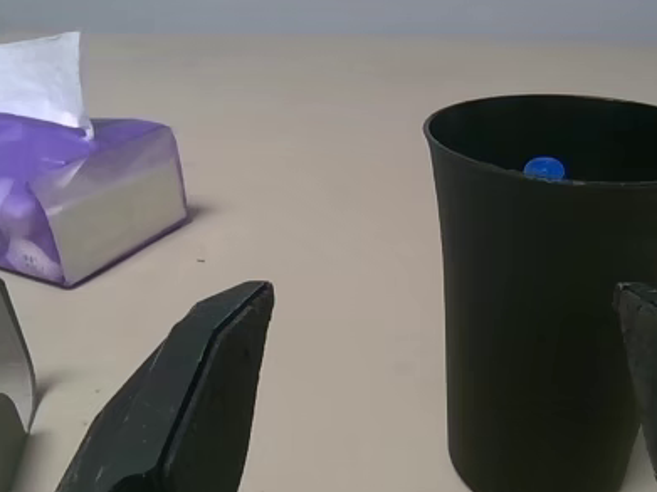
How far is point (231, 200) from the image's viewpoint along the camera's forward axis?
465 mm

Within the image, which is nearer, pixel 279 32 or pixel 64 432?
pixel 64 432

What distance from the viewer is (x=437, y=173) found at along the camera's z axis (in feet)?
0.59

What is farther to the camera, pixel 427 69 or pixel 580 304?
pixel 427 69

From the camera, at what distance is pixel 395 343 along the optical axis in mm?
306

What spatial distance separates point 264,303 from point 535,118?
5.36 inches

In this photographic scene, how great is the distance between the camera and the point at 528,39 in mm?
1345

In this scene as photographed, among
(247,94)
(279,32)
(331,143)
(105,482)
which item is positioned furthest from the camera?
(279,32)

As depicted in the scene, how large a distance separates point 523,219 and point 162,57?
0.87 m

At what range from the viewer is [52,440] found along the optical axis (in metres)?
0.26

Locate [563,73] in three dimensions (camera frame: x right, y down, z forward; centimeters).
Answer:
(29.8, -21.9, 82.2)

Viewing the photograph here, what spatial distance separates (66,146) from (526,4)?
1.18m

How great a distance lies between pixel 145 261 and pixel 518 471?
0.26 metres

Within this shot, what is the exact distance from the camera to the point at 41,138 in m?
0.37

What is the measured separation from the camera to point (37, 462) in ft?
0.81

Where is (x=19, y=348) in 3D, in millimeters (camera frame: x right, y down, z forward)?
(-120, 40, 268)

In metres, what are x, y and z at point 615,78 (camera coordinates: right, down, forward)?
(0.355, -0.208, 0.799)

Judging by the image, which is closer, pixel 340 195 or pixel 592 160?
pixel 592 160

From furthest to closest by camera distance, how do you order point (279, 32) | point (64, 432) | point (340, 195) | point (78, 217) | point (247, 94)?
1. point (279, 32)
2. point (247, 94)
3. point (340, 195)
4. point (78, 217)
5. point (64, 432)

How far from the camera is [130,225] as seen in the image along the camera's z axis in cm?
38.0

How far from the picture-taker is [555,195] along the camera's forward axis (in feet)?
0.49

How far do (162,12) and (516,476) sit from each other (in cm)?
149.3

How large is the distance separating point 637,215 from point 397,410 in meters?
0.14
